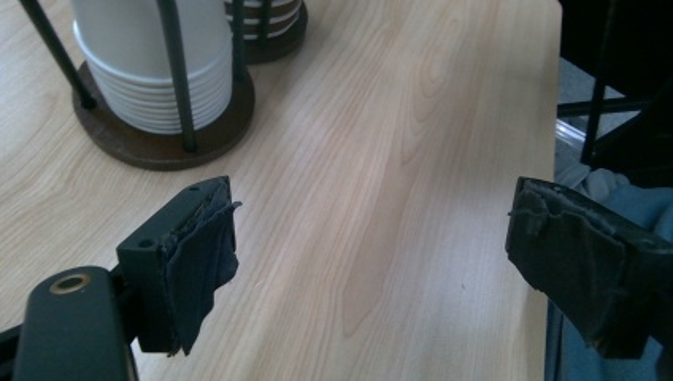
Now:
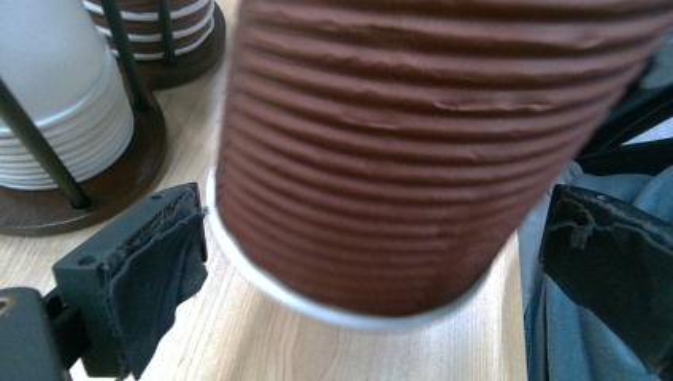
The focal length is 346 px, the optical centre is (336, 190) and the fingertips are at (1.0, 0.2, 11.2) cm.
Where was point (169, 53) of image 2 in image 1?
[263, 35]
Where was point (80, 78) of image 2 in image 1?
[211, 48]
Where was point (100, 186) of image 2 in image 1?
[205, 137]
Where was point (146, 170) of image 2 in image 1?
[239, 128]
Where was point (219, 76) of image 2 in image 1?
[298, 60]
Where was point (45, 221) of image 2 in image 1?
[164, 158]
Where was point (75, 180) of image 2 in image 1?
[193, 127]
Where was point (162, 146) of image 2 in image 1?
[252, 111]
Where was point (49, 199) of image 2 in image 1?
[168, 142]
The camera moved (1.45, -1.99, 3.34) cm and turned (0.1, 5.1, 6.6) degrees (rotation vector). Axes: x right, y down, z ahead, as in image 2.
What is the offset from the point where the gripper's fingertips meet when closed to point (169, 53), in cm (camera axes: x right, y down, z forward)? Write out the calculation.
In image 1: (263, 35)
Lens distortion: small
Corrected for the turn = (263, 35) rotated by (-0.1, -5.1, -6.6) degrees = (212, 43)
Parallax in x = 212 - 169 = 43 px
Pixels from centre = 212 - 336 = -124 px
Depth = (focal length * move right - pixels from centre * move ahead) / parallax = (346 * 1.45 - (-124) * 3.34) / 43 = (501.7 - (-414.16)) / 43 = 915.86 / 43 = 21.3 cm
Right of the camera: about -10.4 cm
Down from the camera: about -8.6 cm
From the fingertips = (right, down, depth) - fingertips = (-10.4, -8.6, 21.3) - (1.0, 0.2, 11.2) = (-11.4, -8.8, 10.1) cm
Would the fingertips close on that exact spot? no
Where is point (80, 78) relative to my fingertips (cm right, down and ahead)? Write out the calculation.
In image 1: (211, 48)
Lens distortion: small
Corrected for the turn = (211, 48) rotated by (-0.1, -5.1, -6.6) degrees = (159, 61)
Parallax in x = 159 - 80 = 79 px
Pixels from centre = 159 - 336 = -177 px
Depth = (focal length * move right - pixels from centre * move ahead) / parallax = (346 * 1.45 - (-177) * 3.34) / 79 = (501.7 - (-591.18)) / 79 = 1092.88 / 79 = 13.8 cm
Right of the camera: about -10.4 cm
Down from the camera: about -4.5 cm
From the fingertips = (right, down, depth) - fingertips = (-10.4, -4.5, 13.8) - (1.0, 0.2, 11.2) = (-11.4, -4.7, 2.6) cm
Would the fingertips close on that exact spot? no
